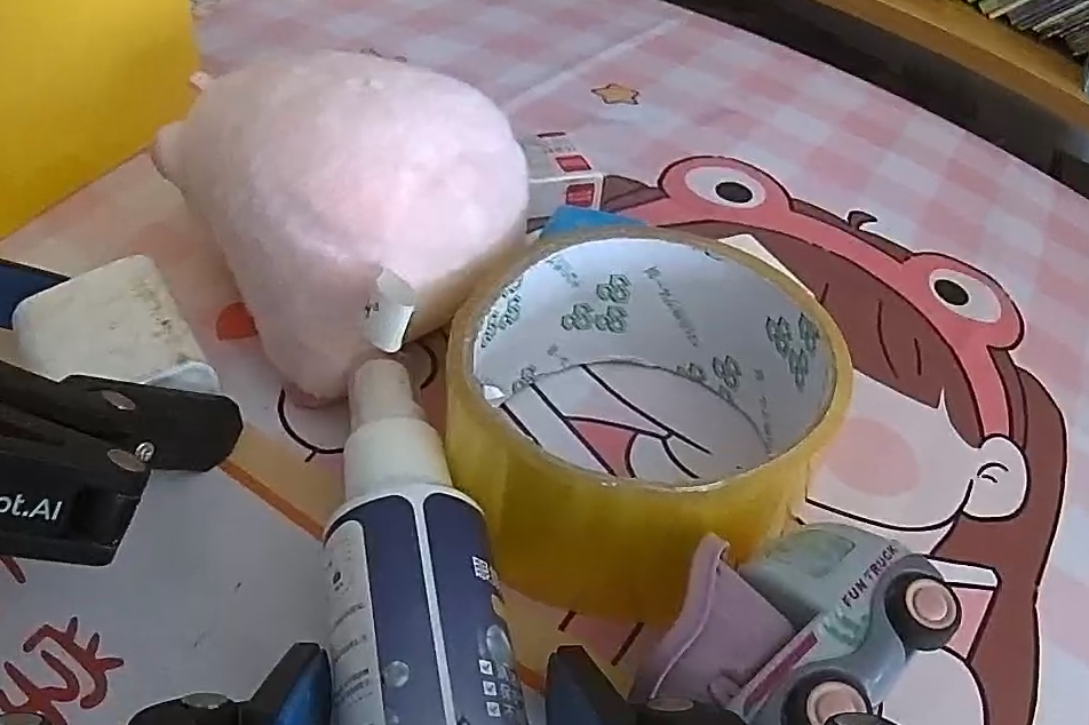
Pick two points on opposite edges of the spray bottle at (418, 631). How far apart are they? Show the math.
True span ≈ 3.1 cm
Edges: (327, 641), (504, 623)
Span in the image = √((504 - 327)² + (641 - 623)²) = 178 px
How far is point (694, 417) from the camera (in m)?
0.21
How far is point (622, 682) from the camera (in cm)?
16.6
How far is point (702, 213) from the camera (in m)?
0.27
